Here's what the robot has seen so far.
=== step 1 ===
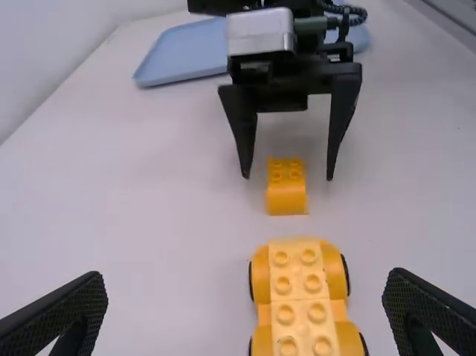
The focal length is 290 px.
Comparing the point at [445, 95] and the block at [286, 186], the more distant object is the point at [445, 95].
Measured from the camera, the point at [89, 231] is 272 millimetres away.
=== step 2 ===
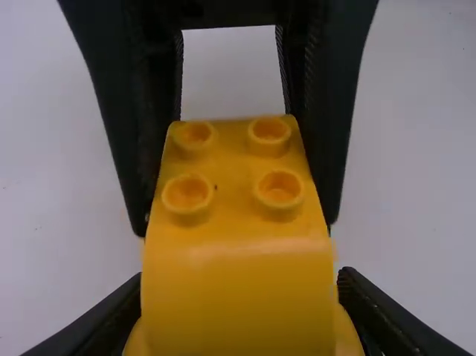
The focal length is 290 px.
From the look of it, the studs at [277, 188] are 57 millimetres from the camera.
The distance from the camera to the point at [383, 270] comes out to 109 millimetres.
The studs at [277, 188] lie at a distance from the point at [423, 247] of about 91 millimetres.
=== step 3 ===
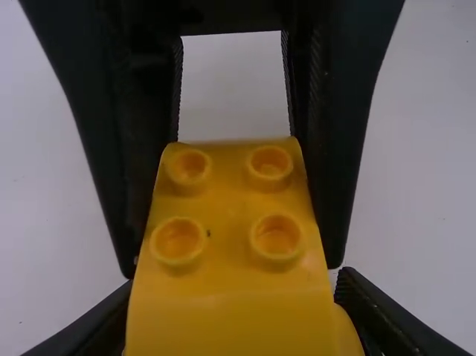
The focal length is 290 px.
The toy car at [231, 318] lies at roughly 47 millimetres from the camera.
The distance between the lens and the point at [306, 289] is 48 millimetres.
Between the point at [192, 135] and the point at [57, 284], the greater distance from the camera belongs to the point at [192, 135].
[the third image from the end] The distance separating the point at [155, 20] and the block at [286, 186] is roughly 737 millimetres.
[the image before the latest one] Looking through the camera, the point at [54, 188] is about 138 millimetres away.
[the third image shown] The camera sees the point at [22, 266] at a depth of 115 millimetres.
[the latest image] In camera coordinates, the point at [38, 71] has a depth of 208 millimetres.
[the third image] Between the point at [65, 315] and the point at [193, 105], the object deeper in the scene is the point at [193, 105].
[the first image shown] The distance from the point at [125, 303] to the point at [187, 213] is 88 millimetres.
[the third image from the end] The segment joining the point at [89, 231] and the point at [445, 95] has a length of 398 millimetres.
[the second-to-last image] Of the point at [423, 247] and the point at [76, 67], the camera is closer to the point at [423, 247].
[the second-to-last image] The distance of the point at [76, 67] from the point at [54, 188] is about 114 millimetres.
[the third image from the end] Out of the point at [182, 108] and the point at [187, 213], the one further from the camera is the point at [182, 108].
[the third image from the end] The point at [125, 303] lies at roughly 214 millimetres from the camera.
